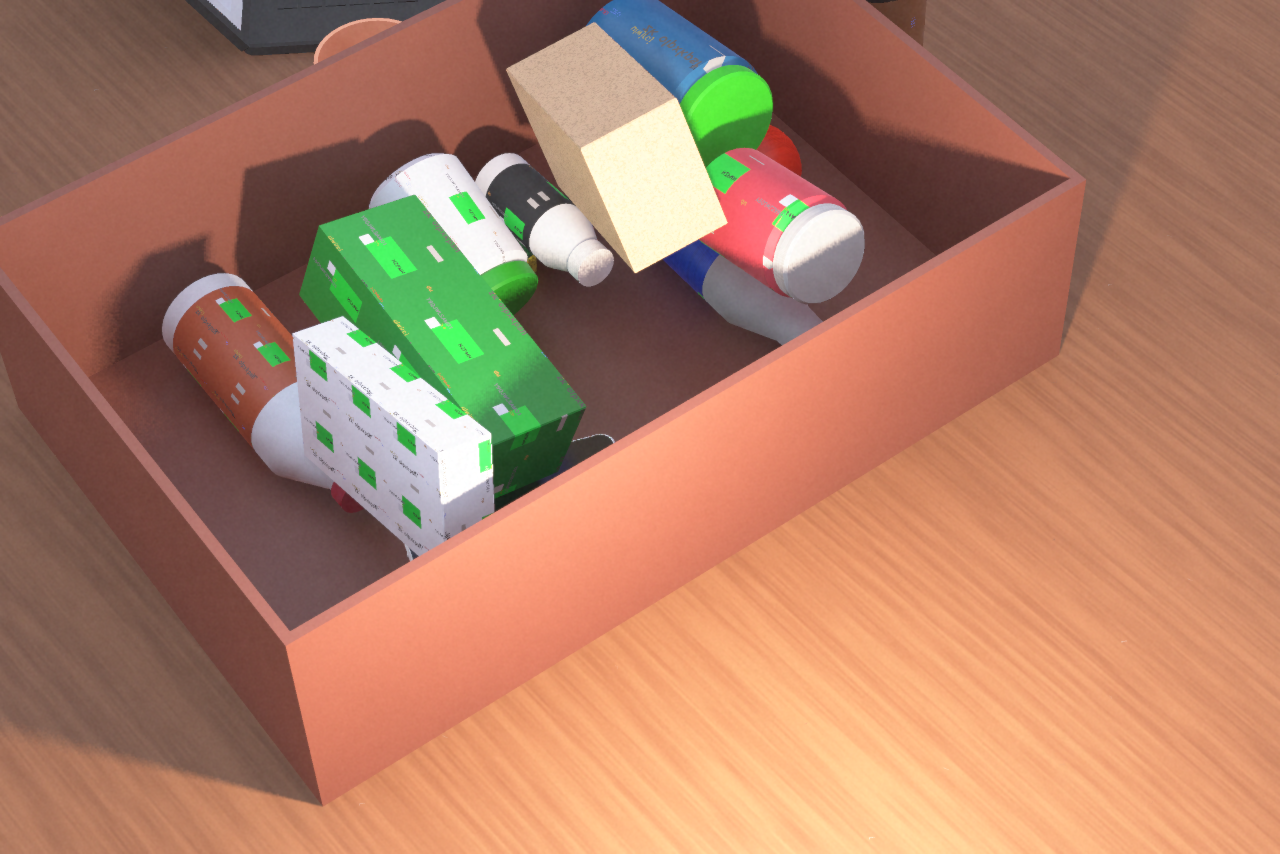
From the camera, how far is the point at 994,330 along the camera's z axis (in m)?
1.662

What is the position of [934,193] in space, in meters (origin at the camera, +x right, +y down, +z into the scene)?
(0.207, -0.164, 1.761)

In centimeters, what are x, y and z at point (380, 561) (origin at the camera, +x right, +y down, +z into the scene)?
(-16.9, 8.8, 163.7)

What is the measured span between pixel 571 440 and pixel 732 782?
251 millimetres

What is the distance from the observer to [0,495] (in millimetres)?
1684

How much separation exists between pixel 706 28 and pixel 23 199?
53.0 cm

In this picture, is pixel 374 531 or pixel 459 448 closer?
pixel 459 448

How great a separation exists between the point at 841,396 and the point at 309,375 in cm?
33.7

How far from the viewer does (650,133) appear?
1.585 m

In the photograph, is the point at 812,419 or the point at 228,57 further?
the point at 228,57

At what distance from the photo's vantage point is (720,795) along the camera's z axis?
152.1 cm

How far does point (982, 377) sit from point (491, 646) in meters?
0.399

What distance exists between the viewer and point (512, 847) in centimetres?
150.1

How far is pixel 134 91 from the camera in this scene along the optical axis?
1937mm

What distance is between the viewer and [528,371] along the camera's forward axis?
1.606 meters

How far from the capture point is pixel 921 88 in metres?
1.709

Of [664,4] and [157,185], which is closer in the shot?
[157,185]

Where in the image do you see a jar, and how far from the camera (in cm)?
(783, 228), 162.3 cm
